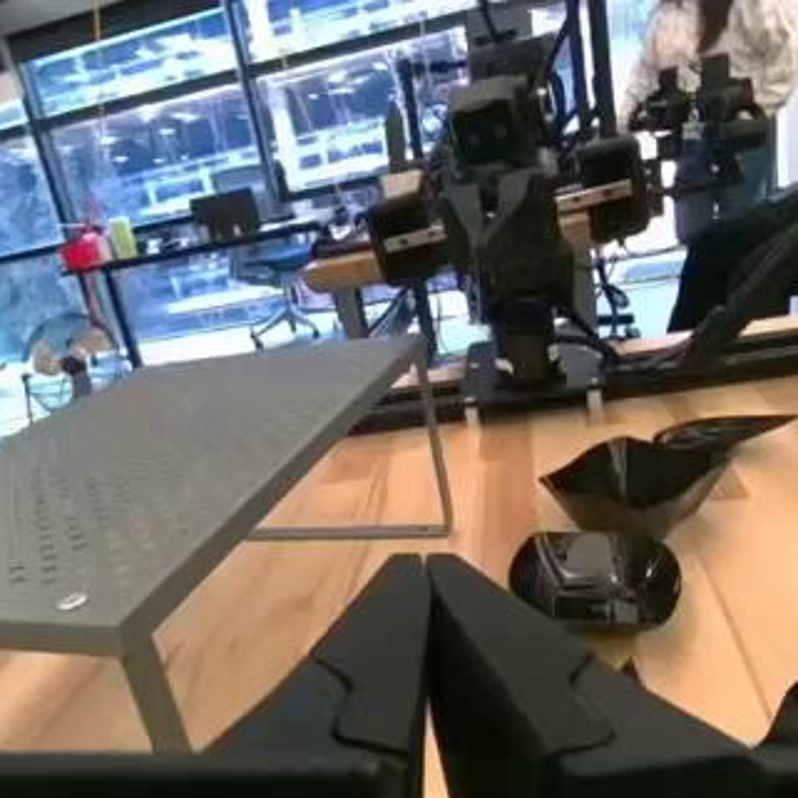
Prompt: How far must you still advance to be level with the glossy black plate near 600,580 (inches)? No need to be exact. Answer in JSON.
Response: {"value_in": 11}

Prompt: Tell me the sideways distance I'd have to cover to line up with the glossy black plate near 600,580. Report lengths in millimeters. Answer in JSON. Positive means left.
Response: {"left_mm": -116}

